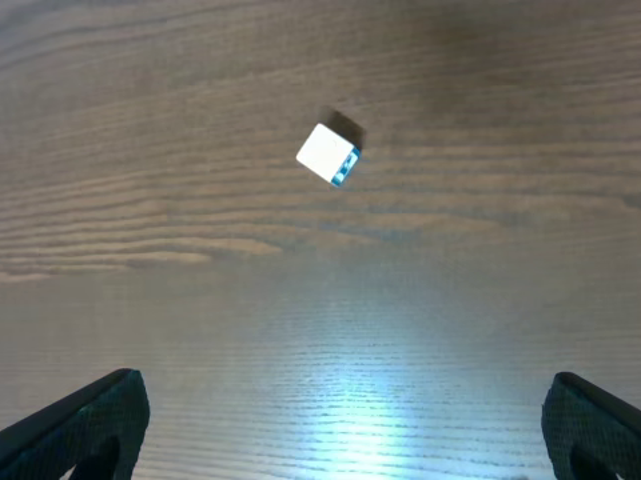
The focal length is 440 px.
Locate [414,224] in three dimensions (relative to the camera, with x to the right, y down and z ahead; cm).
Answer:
(6.9, -1.1, 31.2)

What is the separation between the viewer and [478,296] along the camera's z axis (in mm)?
300

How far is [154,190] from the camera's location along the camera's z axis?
0.37m

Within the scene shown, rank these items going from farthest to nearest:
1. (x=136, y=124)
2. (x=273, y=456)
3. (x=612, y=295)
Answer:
(x=136, y=124) > (x=273, y=456) > (x=612, y=295)

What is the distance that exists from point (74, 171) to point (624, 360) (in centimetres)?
45.4

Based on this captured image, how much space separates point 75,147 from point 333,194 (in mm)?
236

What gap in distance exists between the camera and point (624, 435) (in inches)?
2.61

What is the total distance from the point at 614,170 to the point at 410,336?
17.9 centimetres

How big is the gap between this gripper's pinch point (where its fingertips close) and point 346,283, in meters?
0.23

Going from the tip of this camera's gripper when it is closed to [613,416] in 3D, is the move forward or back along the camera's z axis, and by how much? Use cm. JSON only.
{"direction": "back", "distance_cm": 2.5}

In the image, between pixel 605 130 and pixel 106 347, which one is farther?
pixel 106 347

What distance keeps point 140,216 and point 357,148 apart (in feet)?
0.63

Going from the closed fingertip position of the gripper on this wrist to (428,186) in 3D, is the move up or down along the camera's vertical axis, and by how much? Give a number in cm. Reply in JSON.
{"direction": "up", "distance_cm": 7.3}

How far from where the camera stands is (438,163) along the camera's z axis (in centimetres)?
30.7

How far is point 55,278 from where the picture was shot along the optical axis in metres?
0.39

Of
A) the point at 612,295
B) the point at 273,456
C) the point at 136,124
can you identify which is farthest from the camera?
the point at 136,124

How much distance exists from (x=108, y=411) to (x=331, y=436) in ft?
0.90

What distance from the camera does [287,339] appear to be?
13.24 inches

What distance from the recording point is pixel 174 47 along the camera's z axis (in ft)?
1.19

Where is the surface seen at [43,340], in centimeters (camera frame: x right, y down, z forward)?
(-24.7, 9.0, 39.5)

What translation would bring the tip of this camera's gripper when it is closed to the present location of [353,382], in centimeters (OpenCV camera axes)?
(2.1, 7.2, 22.8)

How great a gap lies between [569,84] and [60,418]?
33.0cm

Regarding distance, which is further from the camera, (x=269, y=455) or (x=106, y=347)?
(x=106, y=347)

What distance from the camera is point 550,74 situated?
288mm

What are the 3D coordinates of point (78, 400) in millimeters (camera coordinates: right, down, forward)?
(-42, 28, 77)

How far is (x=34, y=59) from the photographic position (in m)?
0.40

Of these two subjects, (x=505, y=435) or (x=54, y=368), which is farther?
(x=54, y=368)
